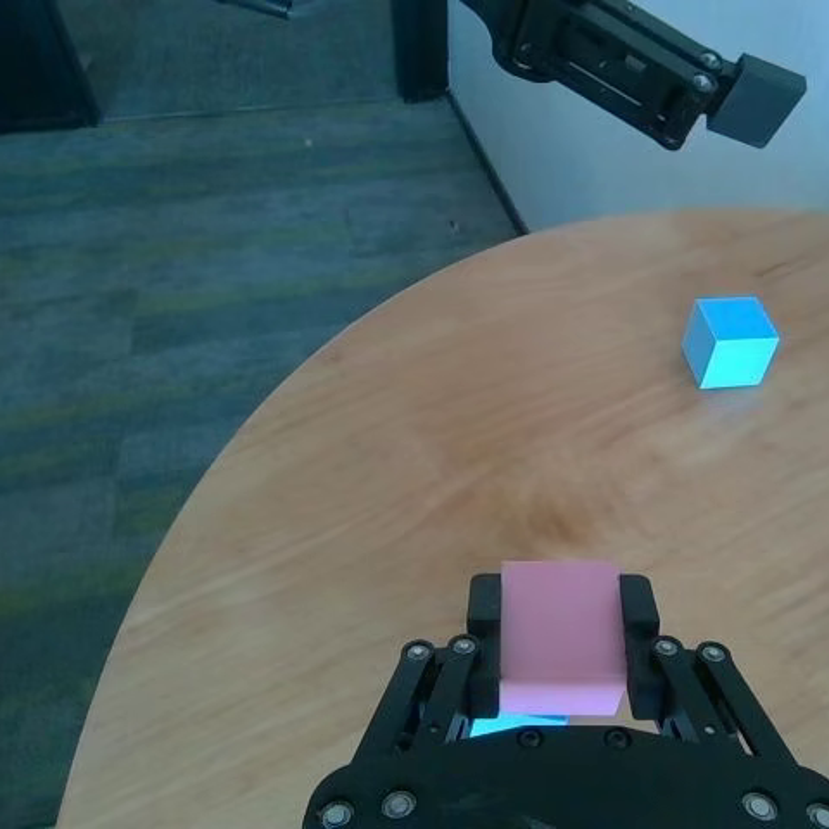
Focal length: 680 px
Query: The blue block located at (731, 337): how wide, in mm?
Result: Roughly 44 millimetres.
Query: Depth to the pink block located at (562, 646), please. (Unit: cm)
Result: It's about 15.5 centimetres away.
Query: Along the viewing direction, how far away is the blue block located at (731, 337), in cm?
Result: It's about 30.1 centimetres away.
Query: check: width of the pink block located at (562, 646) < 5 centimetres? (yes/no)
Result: Yes
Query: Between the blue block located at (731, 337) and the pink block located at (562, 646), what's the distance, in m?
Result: Estimated: 0.190 metres.
